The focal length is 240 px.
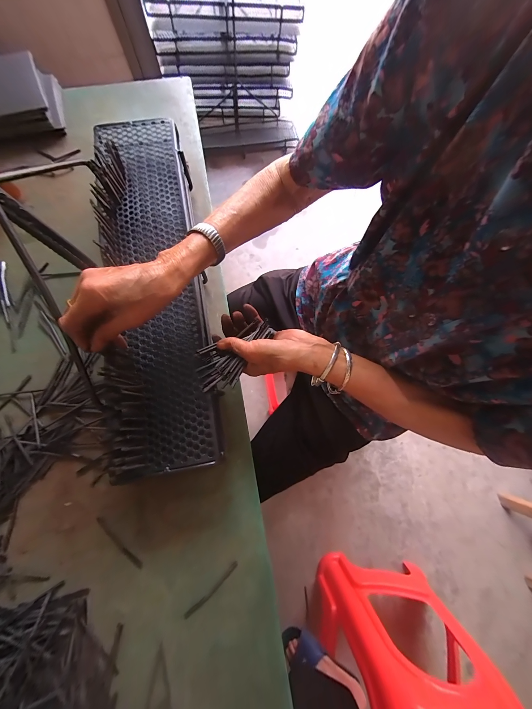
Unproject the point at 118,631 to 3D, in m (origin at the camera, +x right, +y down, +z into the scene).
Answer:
(-0.205, 0.385, 0.332)

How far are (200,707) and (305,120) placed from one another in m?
2.21

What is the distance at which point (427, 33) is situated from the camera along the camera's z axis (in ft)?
0.51

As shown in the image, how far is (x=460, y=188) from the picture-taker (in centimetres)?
17.9

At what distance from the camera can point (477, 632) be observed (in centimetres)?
81.5

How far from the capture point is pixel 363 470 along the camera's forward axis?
956mm

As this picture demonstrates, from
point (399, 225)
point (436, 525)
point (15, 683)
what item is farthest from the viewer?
point (436, 525)

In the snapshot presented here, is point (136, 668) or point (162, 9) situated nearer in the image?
point (136, 668)

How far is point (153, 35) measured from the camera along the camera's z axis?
1.05 meters

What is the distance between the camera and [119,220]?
0.40 m

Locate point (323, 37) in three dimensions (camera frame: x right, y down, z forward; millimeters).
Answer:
(266, -1467, 1102)

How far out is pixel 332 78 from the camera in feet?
4.22

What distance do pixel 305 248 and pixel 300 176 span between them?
3.182ft

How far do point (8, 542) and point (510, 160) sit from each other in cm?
69.8

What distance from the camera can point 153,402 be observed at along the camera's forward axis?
33.7cm

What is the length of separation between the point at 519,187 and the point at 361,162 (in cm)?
15.0

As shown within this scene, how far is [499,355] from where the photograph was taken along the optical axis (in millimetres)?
198

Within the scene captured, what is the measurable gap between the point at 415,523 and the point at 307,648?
53.7 cm

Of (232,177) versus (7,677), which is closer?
(7,677)

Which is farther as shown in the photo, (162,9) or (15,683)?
(162,9)

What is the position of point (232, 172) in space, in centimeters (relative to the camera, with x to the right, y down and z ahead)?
(-17.7, -96.3, 126.0)

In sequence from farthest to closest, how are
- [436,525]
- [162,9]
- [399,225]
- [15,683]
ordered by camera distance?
1. [162,9]
2. [436,525]
3. [15,683]
4. [399,225]

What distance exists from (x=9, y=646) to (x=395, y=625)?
1.12m
